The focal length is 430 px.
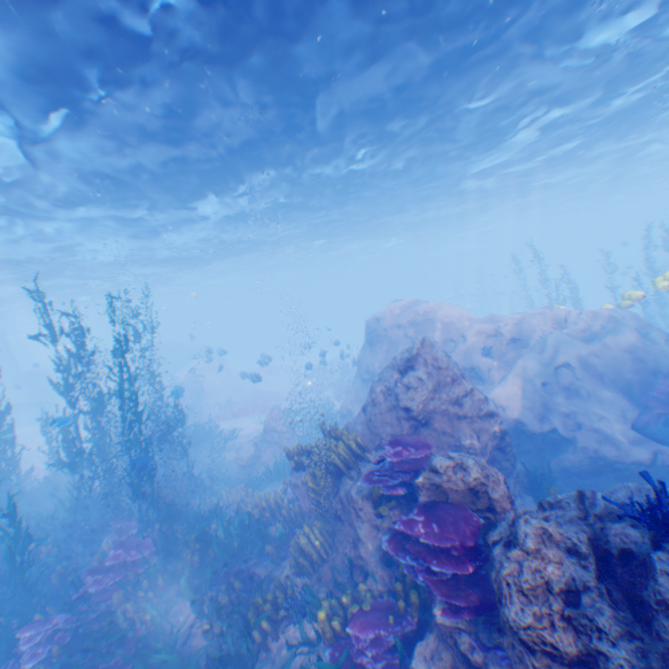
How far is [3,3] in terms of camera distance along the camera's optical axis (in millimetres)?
7143

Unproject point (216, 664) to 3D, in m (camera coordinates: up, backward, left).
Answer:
(-5.38, -7.45, 1.99)

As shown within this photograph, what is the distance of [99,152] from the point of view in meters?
13.6

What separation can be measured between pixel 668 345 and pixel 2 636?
66.6 feet

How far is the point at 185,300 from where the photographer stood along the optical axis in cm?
6942

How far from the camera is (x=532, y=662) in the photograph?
4.30 meters

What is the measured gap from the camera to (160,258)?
32.4 meters

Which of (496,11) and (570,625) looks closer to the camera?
(570,625)

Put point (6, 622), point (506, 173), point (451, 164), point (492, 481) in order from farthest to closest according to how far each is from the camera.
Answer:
point (506, 173), point (451, 164), point (6, 622), point (492, 481)

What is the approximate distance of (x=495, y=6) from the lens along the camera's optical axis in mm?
10771

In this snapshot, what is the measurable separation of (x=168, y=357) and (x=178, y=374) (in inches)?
418

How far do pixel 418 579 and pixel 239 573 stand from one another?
581 centimetres

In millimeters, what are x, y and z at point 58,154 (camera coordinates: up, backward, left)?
(6024, -13162, 9248)

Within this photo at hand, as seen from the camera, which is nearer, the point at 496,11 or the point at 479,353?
the point at 496,11

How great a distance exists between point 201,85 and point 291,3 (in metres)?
3.59

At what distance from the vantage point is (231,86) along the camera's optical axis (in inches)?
456

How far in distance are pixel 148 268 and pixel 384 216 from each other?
20557mm

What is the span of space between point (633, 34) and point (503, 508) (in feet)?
53.4

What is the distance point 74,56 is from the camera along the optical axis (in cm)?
895

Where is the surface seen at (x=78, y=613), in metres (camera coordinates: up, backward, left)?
(-5.76, -9.09, 5.38)

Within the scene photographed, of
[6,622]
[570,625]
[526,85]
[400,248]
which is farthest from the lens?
[400,248]

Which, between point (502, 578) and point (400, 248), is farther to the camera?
point (400, 248)

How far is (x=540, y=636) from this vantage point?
4.18 metres
